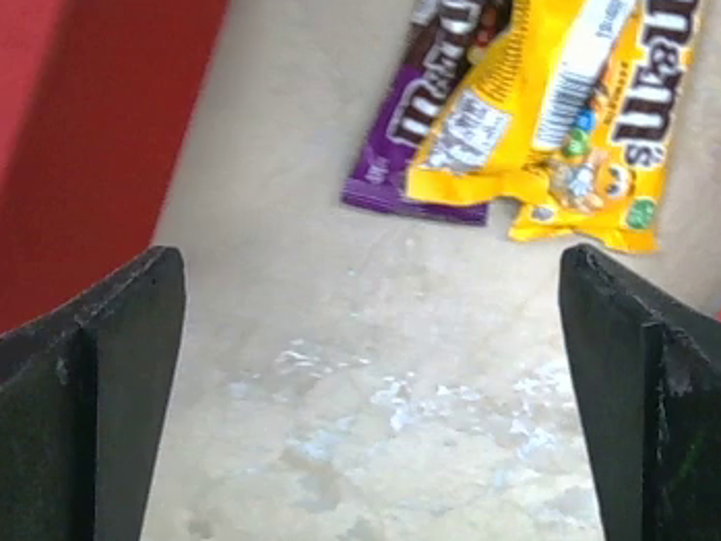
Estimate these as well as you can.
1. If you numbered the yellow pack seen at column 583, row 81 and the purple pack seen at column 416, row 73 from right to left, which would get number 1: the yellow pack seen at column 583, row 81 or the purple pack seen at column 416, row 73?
the yellow pack
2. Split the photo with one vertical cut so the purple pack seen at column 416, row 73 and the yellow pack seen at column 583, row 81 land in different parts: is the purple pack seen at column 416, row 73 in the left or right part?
left
